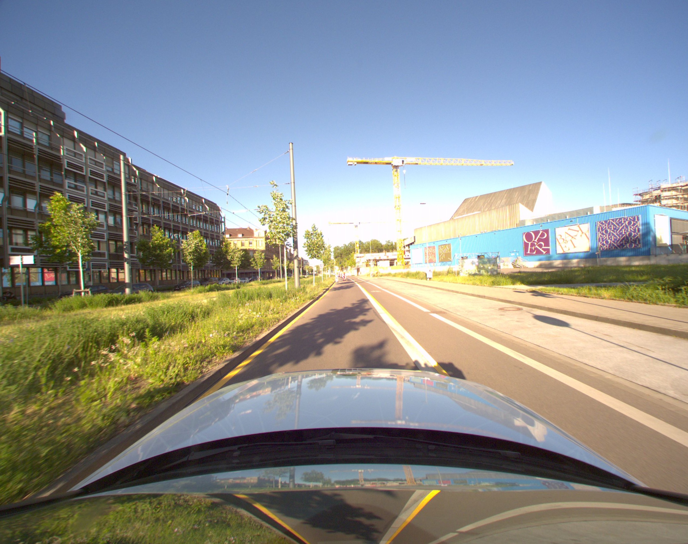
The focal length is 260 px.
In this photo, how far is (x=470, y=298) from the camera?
505 inches

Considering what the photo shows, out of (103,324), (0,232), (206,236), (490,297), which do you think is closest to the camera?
(103,324)

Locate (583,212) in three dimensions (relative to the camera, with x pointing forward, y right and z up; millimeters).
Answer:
(44743, 40825, 9968)

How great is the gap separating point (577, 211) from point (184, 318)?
198 feet

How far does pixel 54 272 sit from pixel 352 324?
4150 cm

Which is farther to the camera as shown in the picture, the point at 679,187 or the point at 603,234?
the point at 679,187

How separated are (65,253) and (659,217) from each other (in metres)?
70.1

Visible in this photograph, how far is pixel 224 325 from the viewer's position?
541 centimetres

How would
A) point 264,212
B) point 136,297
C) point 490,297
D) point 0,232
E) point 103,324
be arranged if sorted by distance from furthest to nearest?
point 0,232 > point 136,297 > point 264,212 > point 490,297 > point 103,324

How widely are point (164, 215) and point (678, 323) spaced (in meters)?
64.6

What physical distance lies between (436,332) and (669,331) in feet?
15.2

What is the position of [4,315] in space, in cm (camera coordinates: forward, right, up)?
(957, -1280, -166)

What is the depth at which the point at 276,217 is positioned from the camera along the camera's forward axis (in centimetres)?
1326

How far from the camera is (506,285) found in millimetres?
15728

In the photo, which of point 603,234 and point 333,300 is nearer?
point 333,300

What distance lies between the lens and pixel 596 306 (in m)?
7.86

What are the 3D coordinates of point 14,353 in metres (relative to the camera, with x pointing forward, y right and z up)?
(3.19, -4.14, -1.01)

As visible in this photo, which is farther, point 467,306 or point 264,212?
point 264,212

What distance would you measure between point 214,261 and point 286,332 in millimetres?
54735

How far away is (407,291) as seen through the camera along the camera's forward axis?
18.9 metres

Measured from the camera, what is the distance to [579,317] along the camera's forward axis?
7.35 metres

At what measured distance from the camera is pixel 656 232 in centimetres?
3460

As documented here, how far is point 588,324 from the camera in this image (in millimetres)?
6539
